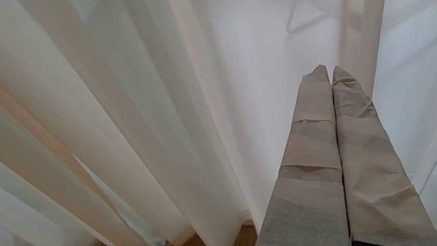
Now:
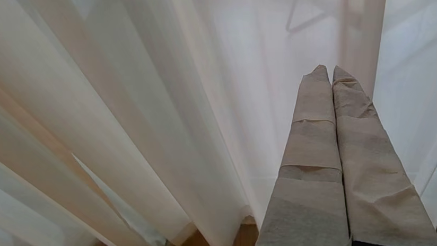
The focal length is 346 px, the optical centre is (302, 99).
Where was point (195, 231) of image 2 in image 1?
[194, 234]
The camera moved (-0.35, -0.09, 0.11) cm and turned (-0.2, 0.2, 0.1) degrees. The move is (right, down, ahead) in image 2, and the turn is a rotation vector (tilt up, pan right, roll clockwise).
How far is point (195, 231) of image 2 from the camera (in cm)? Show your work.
Match in image 1: (194, 234)
Lens distortion: small
Without the rotation = (194, 234) rotated by (0.2, -0.2, -0.1) degrees = (193, 233)
Disparity in x = 193 − 195 = -2 px, too small to triangulate
Depth by eye ≈ 112.1 cm
